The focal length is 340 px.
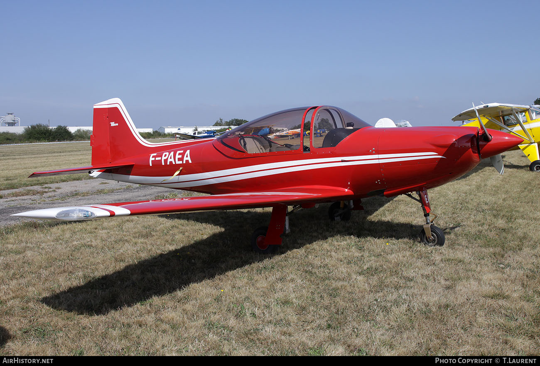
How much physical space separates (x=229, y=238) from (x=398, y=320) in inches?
134

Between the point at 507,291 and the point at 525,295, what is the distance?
0.16m

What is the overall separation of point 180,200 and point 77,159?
70.9 feet

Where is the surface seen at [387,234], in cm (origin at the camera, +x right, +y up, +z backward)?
(199, -88, -584)

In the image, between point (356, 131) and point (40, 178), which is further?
point (40, 178)

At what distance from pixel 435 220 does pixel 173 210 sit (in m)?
5.11

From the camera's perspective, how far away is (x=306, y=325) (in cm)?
323

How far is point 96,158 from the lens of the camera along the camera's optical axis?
7.15 meters

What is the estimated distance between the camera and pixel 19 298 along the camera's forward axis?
3885mm

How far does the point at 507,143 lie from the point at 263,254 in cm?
356

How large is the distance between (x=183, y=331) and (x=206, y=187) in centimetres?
316

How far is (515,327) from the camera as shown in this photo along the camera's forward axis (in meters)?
3.02

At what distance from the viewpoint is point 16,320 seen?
11.3 ft

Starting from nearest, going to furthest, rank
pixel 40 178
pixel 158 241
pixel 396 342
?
pixel 396 342 < pixel 158 241 < pixel 40 178

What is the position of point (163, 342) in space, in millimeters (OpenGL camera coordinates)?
(-936, -1402, -3010)

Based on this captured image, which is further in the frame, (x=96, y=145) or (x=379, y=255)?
(x=96, y=145)

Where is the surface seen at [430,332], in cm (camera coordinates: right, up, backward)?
(140, -131, -301)

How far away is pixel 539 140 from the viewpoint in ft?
42.7

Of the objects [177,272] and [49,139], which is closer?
[177,272]

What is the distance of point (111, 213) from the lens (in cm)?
328

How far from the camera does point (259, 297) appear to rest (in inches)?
149

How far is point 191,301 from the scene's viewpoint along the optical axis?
12.3 ft

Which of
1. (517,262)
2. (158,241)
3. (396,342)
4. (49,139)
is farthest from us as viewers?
(49,139)
